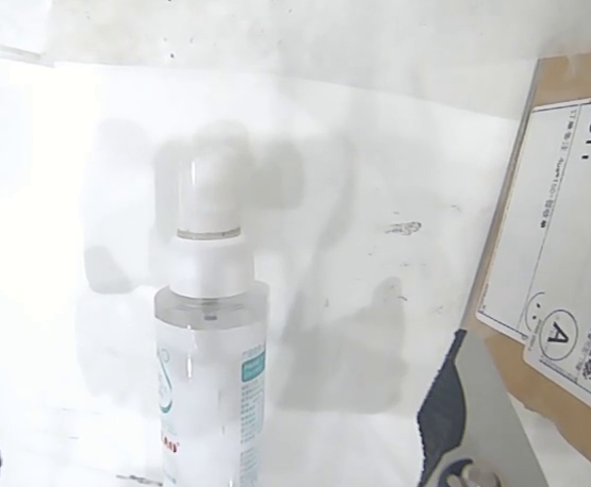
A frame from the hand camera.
**Question:** I need the actual distance from the point at (237, 351) to the point at (339, 298), not the on-screen one. Tell me briefly.
**Answer:** Roughly 54 millimetres.

**Question:** depth check: the point at (333, 297) vs the point at (237, 351), which is farther
Tell me briefly.
**Answer:** Farther: the point at (333, 297)

**Question:** Depth of the point at (342, 406) from the viewer? Tell me briefly.
**Answer:** Roughly 214 millimetres.

**Question:** Does the point at (339, 298) lie farther from the camera than the point at (250, 370)?
**Answer:** Yep

**Question:** Tell me the distance between the camera and the point at (551, 462). Tell me briefly.
**Answer:** Somewhere near 239 millimetres.

